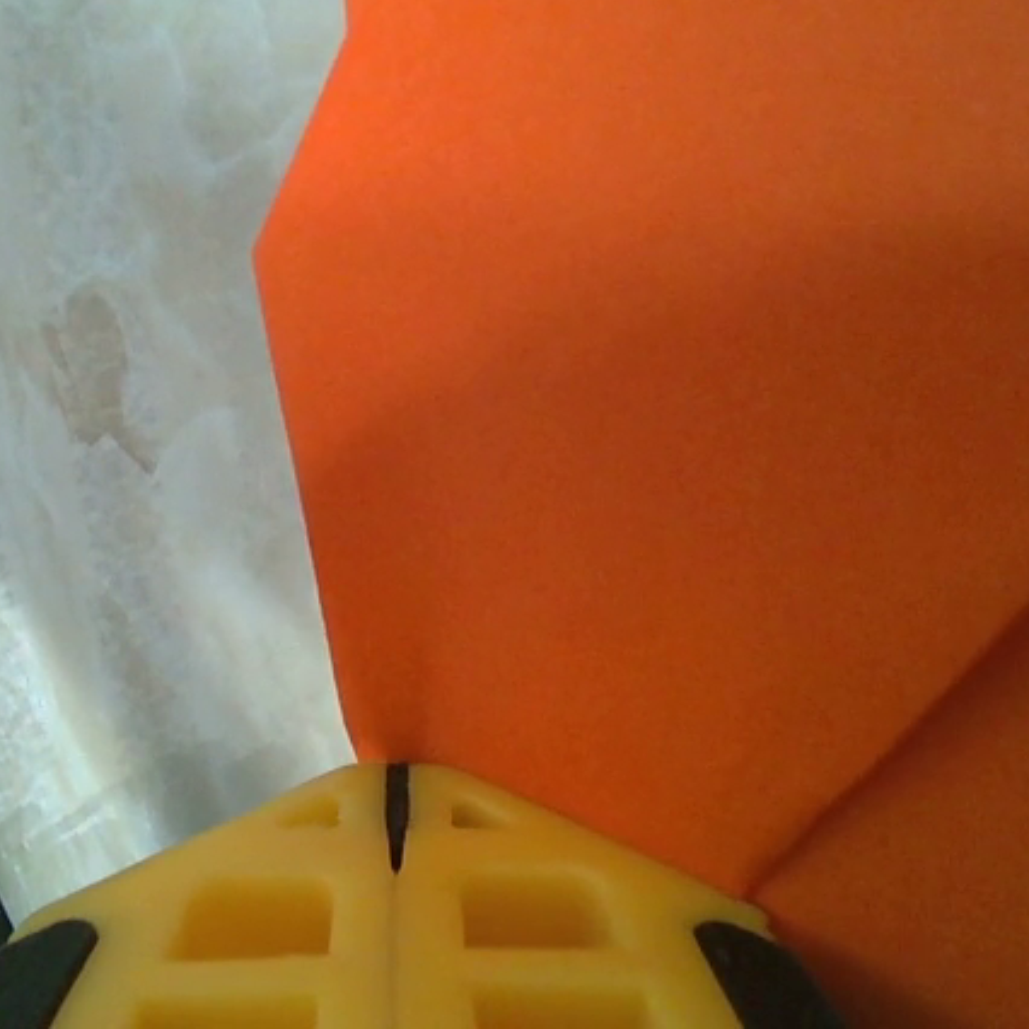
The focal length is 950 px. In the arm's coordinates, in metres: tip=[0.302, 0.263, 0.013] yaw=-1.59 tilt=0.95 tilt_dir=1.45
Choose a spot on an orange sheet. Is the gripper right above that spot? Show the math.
Orange sheet: at (711, 353)
Where the gripper would land: (446, 796)
Offset right in the picture ≈ 0.025 m
Offset up in the picture ≈ 0.051 m
Picture right, in the arm's axes = (cos(yaw), sin(yaw)) = (cos(-1.59), sin(-1.59)) = (-0.019, -1.000)
Picture up, in the arm's axes = (-sin(yaw), cos(yaw)) = (1.000, -0.019)
Move = offset right * picture right + offset up * picture up = 0.025 * (-0.019, -1.000) + 0.051 * (1.000, -0.019) = (0.051, -0.026) m
Target = tip + move = (0.302, 0.263) + (0.051, -0.026) = (0.353, 0.237) m
Length of the move = sqrt(0.051^2 + (-0.026)^2) = 0.057 m
Lined up (within 0.02 m)? 0.057 >= 0.02, so no
